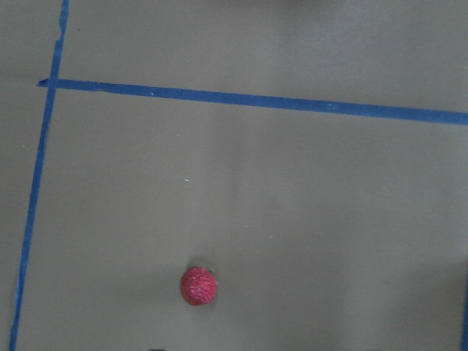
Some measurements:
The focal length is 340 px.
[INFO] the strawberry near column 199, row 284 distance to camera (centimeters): 27.5
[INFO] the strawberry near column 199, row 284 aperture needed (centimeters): 3.0
